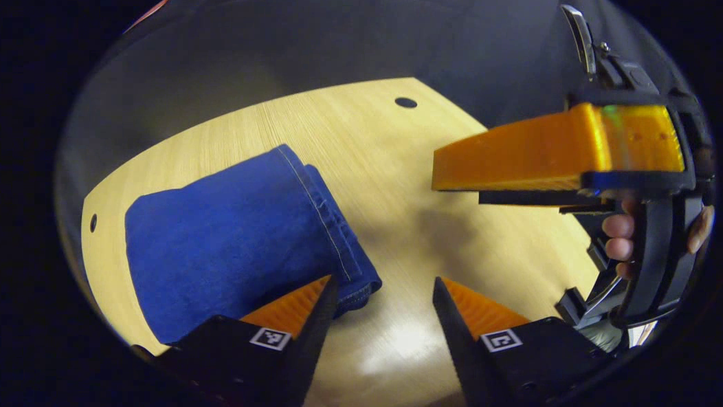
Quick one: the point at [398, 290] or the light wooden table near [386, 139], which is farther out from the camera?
The light wooden table near [386, 139] is further.
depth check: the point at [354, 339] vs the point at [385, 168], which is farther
The point at [385, 168], by depth.
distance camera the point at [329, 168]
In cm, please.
34.8 centimetres or so.
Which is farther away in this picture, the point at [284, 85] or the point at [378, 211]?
The point at [284, 85], I'd say.
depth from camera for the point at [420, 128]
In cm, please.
Depth: 44.2 centimetres.
